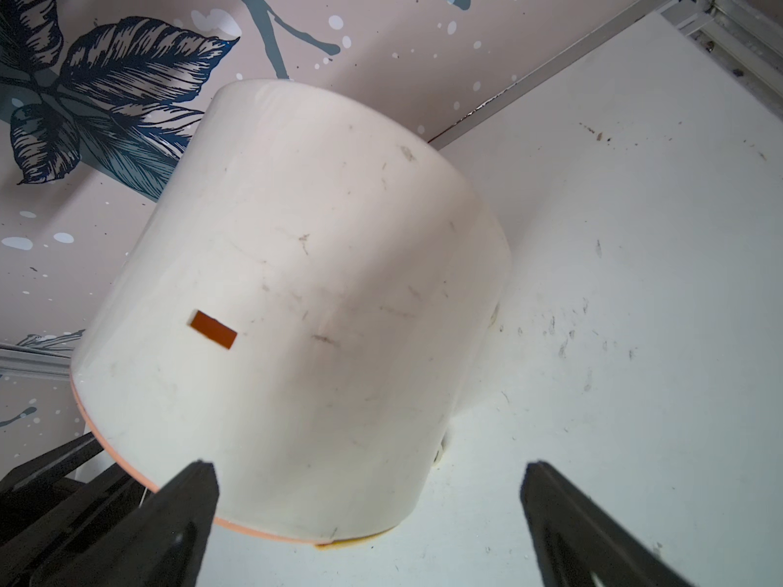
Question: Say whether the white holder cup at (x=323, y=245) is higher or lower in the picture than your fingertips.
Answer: The white holder cup at (x=323, y=245) is higher in the picture.

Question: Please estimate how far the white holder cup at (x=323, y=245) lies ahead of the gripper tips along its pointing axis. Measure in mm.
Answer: Roughly 69 millimetres.

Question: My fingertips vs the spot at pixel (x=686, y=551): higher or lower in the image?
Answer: The fingertips are higher in the image.

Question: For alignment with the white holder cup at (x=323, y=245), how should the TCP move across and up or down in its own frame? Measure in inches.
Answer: The sideways and vertical offset from the gripper's axis to the white holder cup at (x=323, y=245) is 0.7 inches left and 1.6 inches up.

